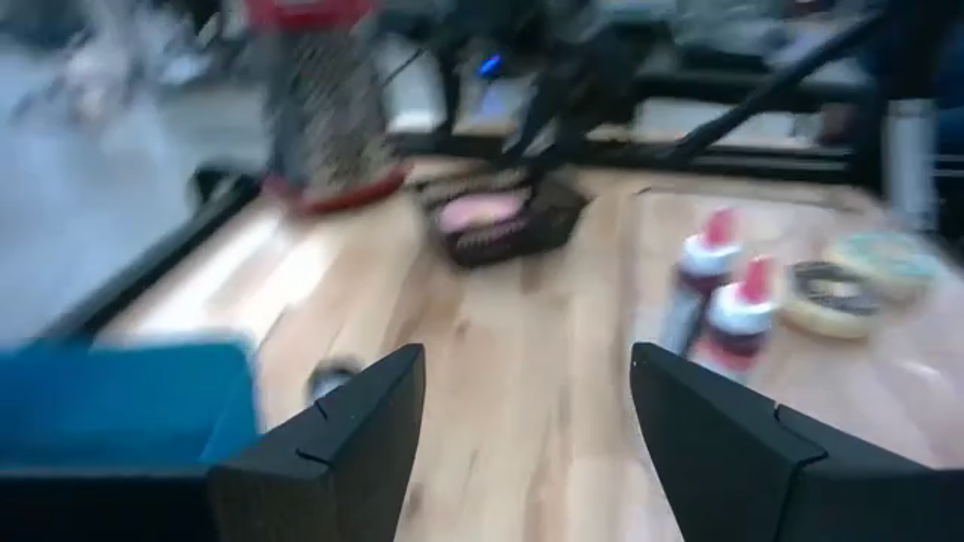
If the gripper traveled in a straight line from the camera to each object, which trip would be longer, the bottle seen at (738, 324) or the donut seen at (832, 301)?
the donut
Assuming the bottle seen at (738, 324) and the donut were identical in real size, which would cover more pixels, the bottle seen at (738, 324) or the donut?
the bottle
